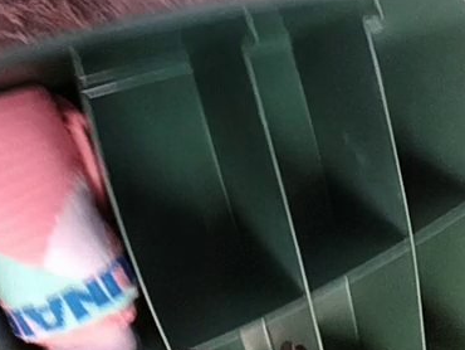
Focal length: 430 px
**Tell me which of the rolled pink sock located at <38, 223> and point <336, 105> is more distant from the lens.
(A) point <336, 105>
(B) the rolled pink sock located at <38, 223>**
A

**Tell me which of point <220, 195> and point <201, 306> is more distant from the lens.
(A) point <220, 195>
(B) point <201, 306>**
A

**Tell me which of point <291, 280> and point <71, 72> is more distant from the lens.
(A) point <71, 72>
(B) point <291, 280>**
B

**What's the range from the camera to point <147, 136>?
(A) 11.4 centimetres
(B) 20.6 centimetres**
B

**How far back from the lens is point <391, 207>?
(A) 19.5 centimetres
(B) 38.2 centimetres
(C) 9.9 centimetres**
A

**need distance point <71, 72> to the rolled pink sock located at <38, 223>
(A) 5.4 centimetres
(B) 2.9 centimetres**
A

